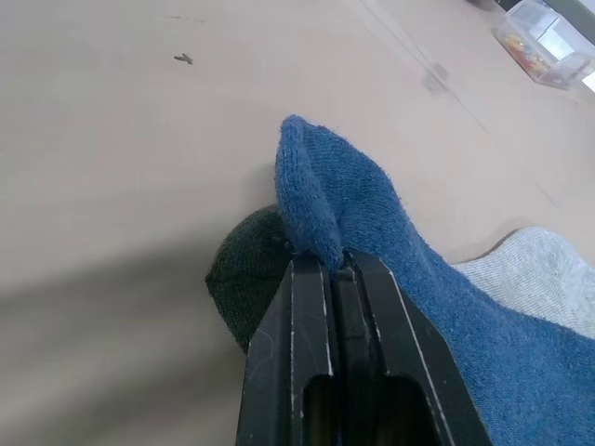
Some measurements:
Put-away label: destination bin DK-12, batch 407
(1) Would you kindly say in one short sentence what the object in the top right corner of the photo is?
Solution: It is a clear plastic container with some small colourful things inside.
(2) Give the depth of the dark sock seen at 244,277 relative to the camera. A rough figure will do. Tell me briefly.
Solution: 11 cm or so.
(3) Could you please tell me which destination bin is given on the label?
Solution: Bin DK-12
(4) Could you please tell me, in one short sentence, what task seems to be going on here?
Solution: The gripper seems to be picking up or sorting pieces of fabric that look like socks.
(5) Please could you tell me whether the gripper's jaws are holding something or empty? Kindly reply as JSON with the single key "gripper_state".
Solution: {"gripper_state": "holding something"}
